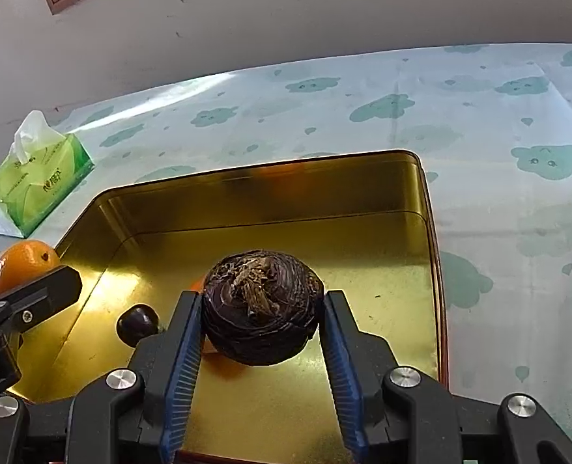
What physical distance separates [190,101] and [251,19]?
217 millimetres

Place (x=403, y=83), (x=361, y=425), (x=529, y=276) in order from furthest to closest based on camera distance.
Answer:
(x=403, y=83), (x=529, y=276), (x=361, y=425)

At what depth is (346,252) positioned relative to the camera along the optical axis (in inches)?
9.58

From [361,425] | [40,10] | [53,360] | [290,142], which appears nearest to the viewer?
[361,425]

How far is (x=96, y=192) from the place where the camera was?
1.322ft

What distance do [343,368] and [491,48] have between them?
481 millimetres

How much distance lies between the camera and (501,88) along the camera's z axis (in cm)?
34.2

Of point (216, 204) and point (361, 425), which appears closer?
point (361, 425)

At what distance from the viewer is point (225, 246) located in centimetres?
27.7

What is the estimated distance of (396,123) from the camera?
0.343 meters

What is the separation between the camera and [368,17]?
549 mm

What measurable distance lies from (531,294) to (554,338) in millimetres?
30

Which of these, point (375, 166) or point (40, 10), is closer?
point (375, 166)

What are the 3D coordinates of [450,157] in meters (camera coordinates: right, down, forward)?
(0.127, -0.055, 0.286)

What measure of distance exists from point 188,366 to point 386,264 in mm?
159

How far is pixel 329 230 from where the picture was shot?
0.261 meters

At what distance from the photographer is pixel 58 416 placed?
0.226ft

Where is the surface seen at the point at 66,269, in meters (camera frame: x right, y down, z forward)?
(-0.100, 0.019, 0.165)

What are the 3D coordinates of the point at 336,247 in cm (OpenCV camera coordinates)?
(3.1, 1.0, 24.9)

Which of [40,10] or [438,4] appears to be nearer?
[438,4]

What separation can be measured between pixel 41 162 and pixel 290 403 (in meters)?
0.378

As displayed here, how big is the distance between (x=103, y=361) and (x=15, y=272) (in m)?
0.093

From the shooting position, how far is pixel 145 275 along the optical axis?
0.275 meters
